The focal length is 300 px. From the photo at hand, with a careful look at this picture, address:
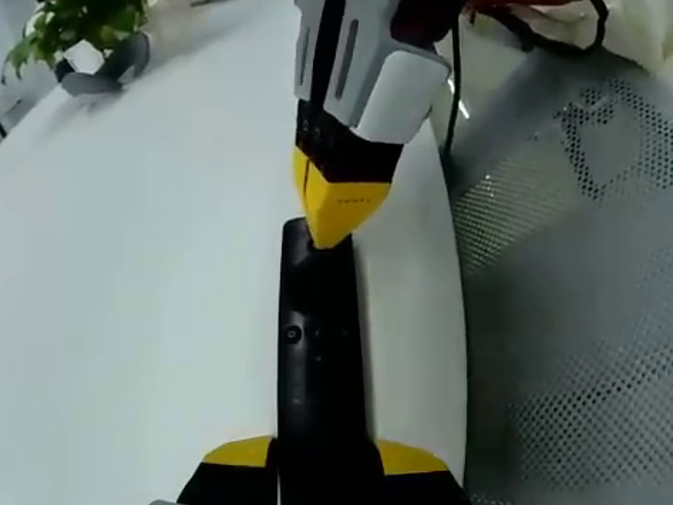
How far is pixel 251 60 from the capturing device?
1.149ft

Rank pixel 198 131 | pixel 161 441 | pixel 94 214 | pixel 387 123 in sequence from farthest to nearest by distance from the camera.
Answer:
pixel 198 131 > pixel 94 214 > pixel 161 441 > pixel 387 123

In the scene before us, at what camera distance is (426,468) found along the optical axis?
0.242 ft

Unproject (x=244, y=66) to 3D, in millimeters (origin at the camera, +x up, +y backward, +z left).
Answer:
(257, -338, 121)

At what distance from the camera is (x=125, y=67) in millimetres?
357

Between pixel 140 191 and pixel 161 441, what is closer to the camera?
pixel 161 441

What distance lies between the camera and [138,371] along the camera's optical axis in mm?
131

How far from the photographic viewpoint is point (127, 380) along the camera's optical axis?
127mm

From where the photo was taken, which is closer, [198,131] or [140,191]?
[140,191]

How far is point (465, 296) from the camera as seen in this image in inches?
6.64

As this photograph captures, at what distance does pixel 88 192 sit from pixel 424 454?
12.79 inches

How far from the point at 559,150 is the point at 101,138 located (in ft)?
1.456

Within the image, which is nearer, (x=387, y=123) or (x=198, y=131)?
(x=387, y=123)

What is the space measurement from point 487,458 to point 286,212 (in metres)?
0.185

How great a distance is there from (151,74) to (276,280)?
0.473 meters

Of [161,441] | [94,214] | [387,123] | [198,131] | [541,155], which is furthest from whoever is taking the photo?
[198,131]

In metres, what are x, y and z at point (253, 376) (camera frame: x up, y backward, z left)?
(-0.060, -0.134, 0.040)

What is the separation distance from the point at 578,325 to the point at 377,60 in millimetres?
141

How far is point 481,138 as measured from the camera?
198 millimetres

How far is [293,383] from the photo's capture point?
12.4 centimetres

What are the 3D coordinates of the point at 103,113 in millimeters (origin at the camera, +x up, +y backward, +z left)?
(223, -312, 340)

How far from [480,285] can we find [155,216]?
22.3 cm

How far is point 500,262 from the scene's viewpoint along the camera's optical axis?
16.1 centimetres
